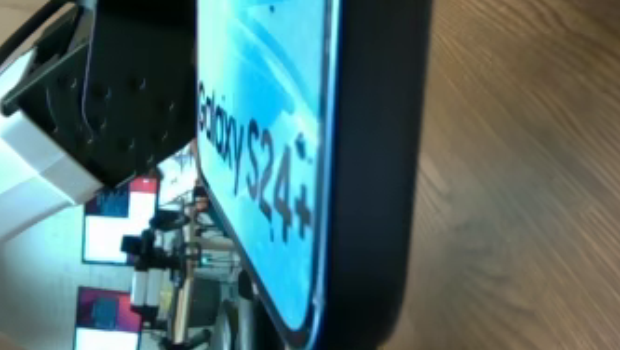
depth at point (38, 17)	266 mm.
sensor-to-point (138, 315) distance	2957 mm.
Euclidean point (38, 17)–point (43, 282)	3607 mm.
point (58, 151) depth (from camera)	236 mm.
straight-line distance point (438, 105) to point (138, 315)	2731 mm.
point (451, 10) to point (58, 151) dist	376 mm.
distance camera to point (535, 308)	368 mm.
